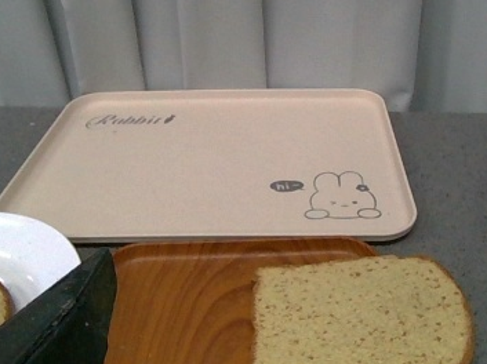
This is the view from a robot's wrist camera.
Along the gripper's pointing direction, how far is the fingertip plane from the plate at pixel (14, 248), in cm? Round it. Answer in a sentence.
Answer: Along the gripper's pointing direction, the plate at pixel (14, 248) lies ahead of the fingertips by 25 cm.
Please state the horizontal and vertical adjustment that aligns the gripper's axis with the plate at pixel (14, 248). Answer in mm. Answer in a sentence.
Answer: The sideways and vertical offset from the gripper's axis to the plate at pixel (14, 248) is 223 mm to the left and 221 mm down.
